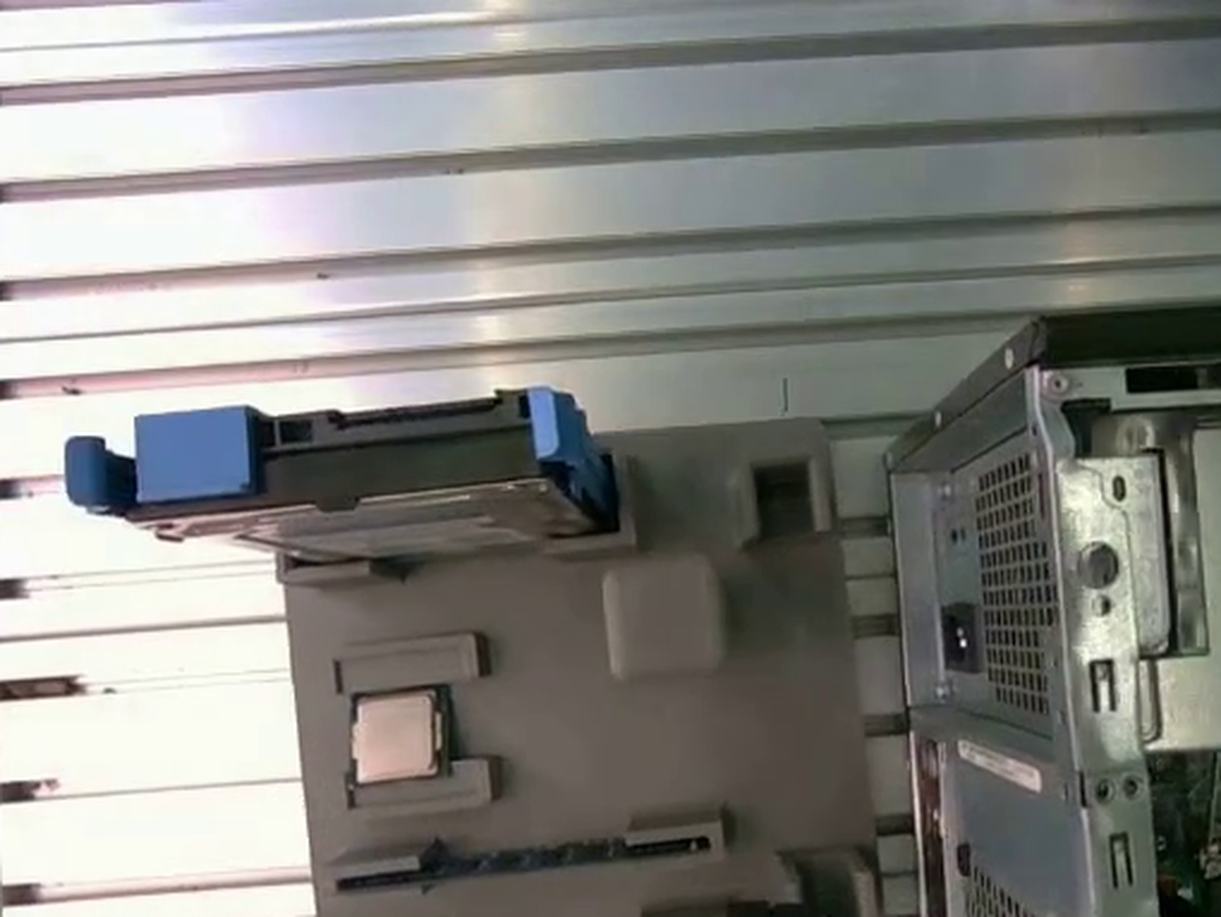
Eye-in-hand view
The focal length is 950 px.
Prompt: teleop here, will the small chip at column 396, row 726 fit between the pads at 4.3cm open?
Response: Yes.

